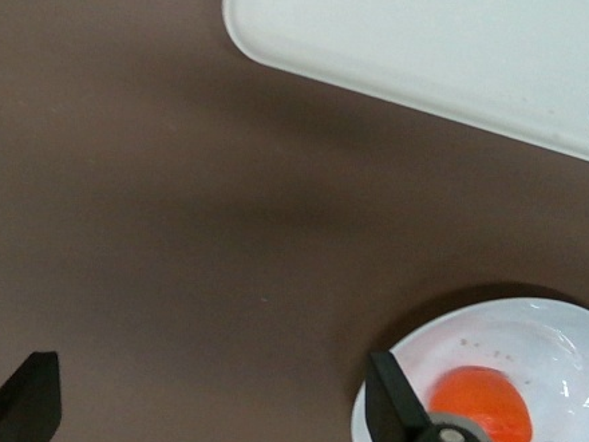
Operator: What's the remaining forward stroke to the plate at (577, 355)? Report lengths in inches.
Robot: 8.7
Operator: Move the end effector until it points at the orange — how far in each direction, sideways and vertical? Report lengths in inches.
Robot: right by 7.2, down by 5.4
Operator: What is the lateral distance, with direction, from the gripper tips to the plate? Report lengths in inches.
Robot: right by 10.4
Operator: What's the approach distance from the fingertips to the orange? Report lengths in inches.
Robot: 8.2
